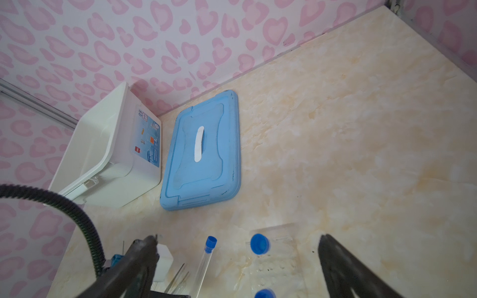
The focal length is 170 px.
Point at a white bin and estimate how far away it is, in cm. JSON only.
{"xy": [108, 171], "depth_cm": 38.6}
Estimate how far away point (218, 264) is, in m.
0.324
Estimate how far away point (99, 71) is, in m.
0.575
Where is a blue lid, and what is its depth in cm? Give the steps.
Position in the image: (259, 242)
Edge pixels: (251, 246), (269, 240)
Span in pixels = √((269 − 251)² + (246 − 240)²) = 19 px
Real span ≈ 1.8 cm
Depth = focal length × real span / span in pixels = 170 × 1.8 / 19 = 16.1 cm
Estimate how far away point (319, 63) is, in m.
0.432
